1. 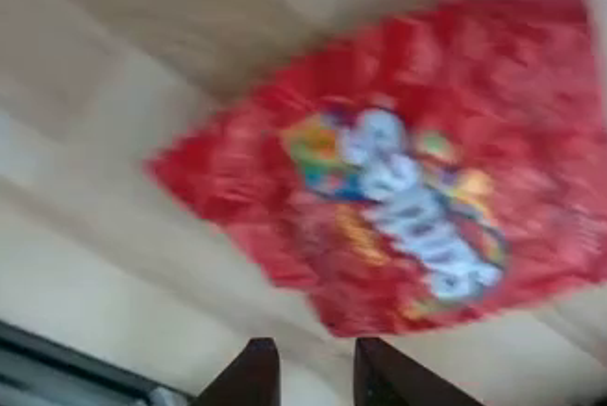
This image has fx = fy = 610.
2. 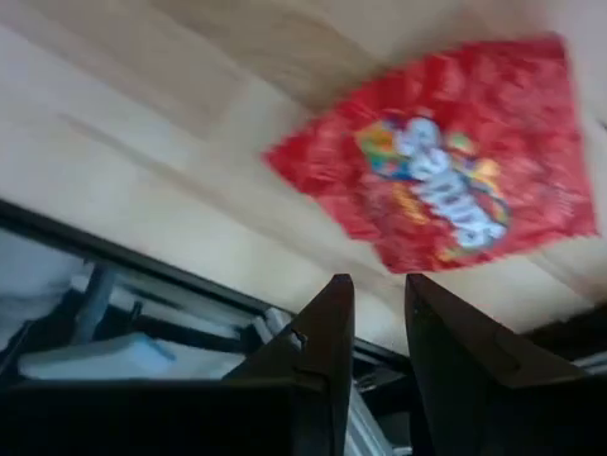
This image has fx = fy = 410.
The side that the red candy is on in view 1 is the right.
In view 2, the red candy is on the right.
